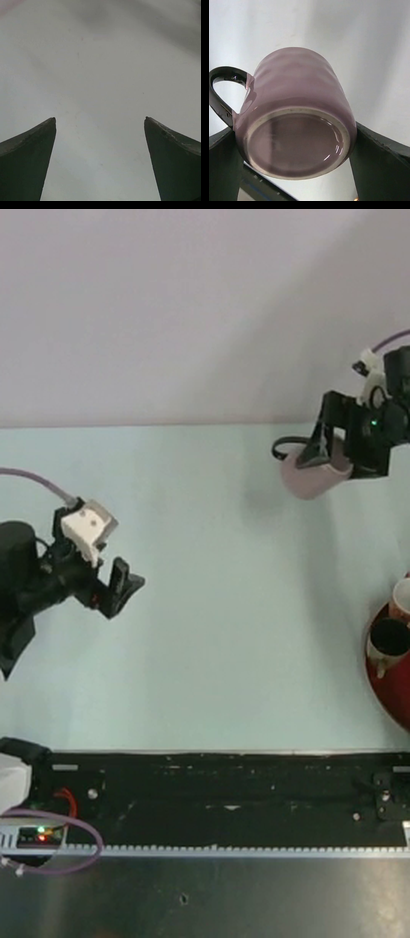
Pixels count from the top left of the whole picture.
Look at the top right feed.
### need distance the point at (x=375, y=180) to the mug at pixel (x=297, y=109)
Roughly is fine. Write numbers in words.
six centimetres

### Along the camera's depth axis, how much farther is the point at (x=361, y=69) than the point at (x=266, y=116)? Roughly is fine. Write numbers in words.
twenty-two centimetres

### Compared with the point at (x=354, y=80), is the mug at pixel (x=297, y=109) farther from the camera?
no

